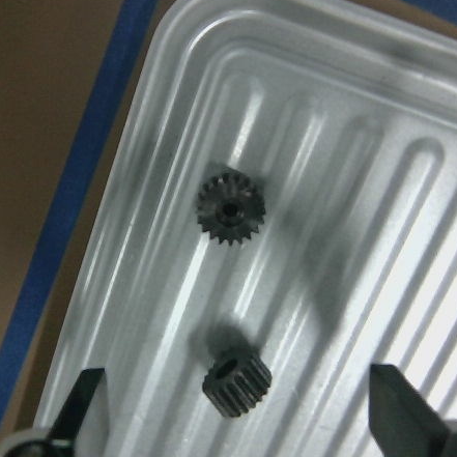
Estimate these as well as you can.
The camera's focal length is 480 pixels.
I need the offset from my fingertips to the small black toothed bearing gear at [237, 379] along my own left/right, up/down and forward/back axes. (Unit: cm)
0.0 cm to the right; 0.3 cm up; 0.5 cm back

